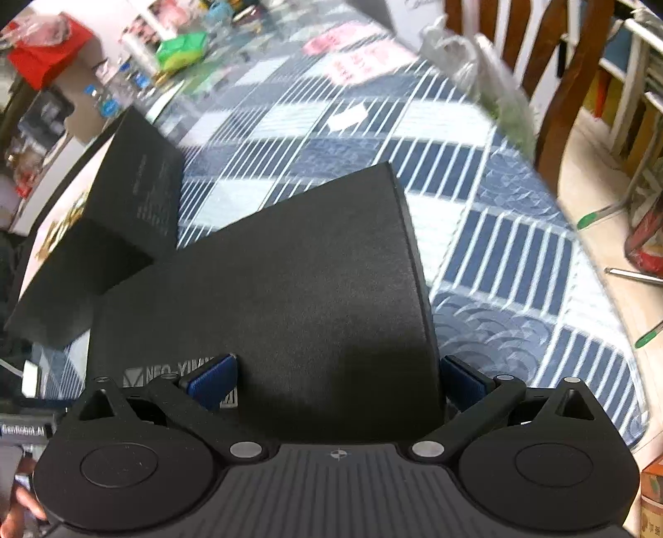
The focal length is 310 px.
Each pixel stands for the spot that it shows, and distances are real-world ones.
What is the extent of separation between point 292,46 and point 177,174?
30.7 centimetres

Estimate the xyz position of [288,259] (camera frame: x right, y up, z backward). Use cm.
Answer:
(-2.5, 1.3, -15.2)

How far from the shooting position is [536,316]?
0.16 m

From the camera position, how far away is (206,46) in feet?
1.92

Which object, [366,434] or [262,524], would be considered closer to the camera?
[262,524]

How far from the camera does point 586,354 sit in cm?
13.7

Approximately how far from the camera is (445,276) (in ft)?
0.62

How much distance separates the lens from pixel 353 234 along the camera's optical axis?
0.467 feet

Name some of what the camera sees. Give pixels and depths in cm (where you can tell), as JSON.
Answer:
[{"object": "wooden chair", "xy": [567, 82], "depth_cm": 28.1}, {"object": "red bag", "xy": [45, 53]}, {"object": "green packet", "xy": [182, 49], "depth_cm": 55.1}, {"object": "blue-and-white patchwork tablecloth", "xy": [497, 248], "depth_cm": 18.1}, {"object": "lid", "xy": [298, 289], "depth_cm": 14.3}, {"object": "box", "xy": [137, 199], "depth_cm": 24.6}]

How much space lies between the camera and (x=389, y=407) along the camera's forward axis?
111 millimetres

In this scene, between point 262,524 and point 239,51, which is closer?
point 262,524

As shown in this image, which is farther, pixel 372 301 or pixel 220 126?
pixel 220 126

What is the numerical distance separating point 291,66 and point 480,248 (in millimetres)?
393

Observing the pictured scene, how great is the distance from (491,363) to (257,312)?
13.2 cm

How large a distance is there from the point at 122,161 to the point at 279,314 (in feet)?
0.82

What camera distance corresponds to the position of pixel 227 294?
0.520 feet

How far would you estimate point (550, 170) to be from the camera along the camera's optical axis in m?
0.44

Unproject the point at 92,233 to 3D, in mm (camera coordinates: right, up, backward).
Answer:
(-201, 43, -192)
